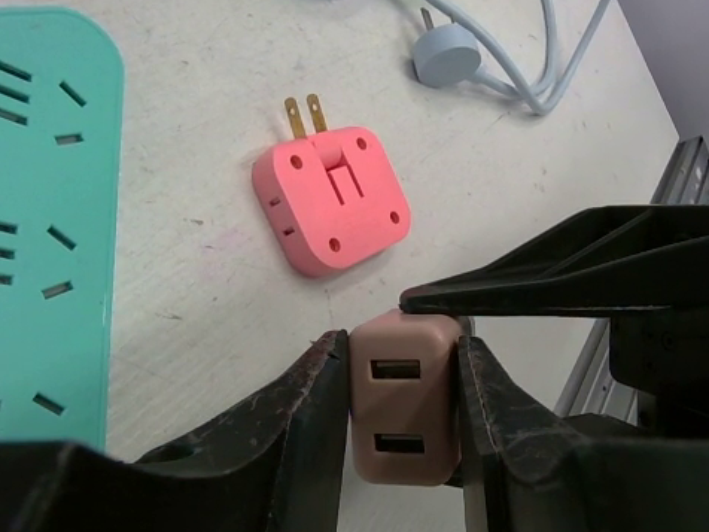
Query: Suppose the teal triangular power strip at (42, 70) stays put and the pink plug at (326, 188) gets nudged toward it. Seen from the camera, does the pink plug at (326, 188) slide left or right?
Result: Left.
Query: In OpenGL-style texture coordinates with v = 0 at the bottom of the image, which has the smaller v, the teal triangular power strip at (42, 70) or the pink plug at (326, 188)?
Result: The pink plug.
Query: Horizontally in the camera view, the space between the teal triangular power strip at (42, 70) and the pink plug at (326, 188) lies on which side of the teal triangular power strip at (42, 70), right or left?
Result: Right.
